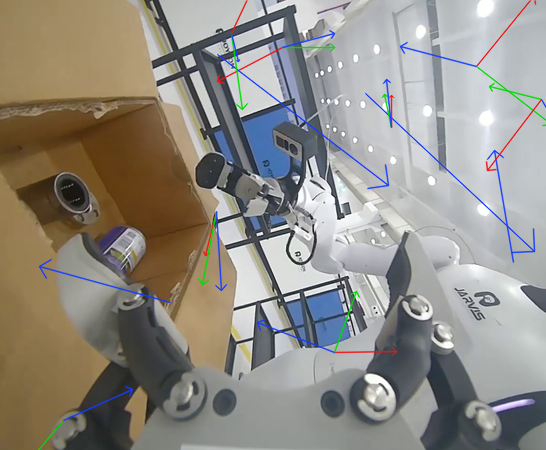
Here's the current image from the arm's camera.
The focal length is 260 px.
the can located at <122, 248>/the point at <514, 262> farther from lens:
the point at <514, 262>
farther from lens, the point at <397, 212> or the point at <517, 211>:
the point at <397, 212>
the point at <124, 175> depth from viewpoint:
1.5 feet
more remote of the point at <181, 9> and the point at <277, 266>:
the point at <277, 266>
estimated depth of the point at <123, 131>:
1.4 feet
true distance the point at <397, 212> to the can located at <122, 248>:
21.2 feet
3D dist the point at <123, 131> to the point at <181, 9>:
9.7 feet
